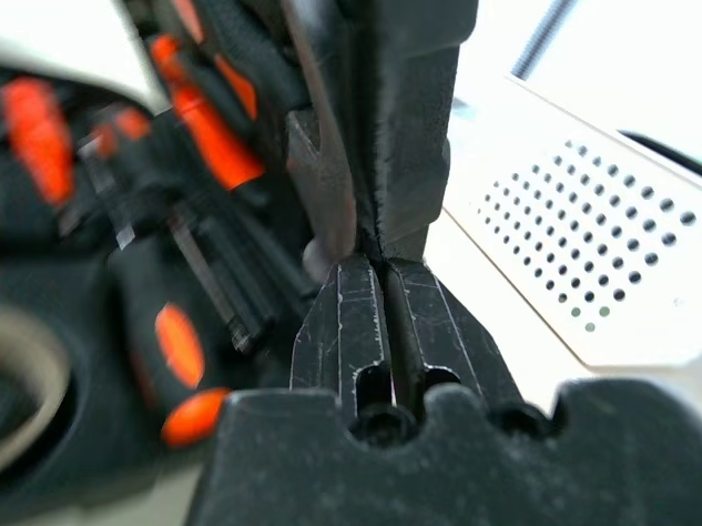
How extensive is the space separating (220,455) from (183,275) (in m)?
0.126

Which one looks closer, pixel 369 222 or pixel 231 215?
pixel 369 222

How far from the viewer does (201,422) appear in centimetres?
13.5

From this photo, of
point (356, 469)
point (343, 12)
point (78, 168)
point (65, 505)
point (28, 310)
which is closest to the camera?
point (356, 469)

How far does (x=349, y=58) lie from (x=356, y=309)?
48 millimetres

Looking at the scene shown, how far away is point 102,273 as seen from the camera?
17.4cm

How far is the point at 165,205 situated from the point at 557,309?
0.273m

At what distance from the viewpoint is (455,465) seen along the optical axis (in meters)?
0.047

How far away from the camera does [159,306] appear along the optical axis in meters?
0.157

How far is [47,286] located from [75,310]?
0.016 meters

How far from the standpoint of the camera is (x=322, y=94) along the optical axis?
8.8cm

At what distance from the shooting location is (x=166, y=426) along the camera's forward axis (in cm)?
13.7

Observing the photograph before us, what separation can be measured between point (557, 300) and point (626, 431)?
0.965 feet

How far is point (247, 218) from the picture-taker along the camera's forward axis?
0.559ft

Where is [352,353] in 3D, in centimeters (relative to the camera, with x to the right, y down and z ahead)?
(0.0, 1.3, 6.4)

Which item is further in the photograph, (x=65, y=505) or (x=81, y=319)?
(x=81, y=319)

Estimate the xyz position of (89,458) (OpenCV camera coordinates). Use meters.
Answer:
(-0.076, 0.057, 0.125)

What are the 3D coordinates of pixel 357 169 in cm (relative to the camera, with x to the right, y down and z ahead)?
(0.1, -2.0, 9.0)

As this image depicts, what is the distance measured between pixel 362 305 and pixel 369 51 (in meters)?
0.046

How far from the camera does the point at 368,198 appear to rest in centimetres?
9.3

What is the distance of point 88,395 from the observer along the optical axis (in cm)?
13.7

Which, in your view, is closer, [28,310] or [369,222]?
[369,222]

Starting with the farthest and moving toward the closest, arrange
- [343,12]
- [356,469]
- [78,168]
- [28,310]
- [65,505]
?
1. [78,168]
2. [28,310]
3. [65,505]
4. [343,12]
5. [356,469]
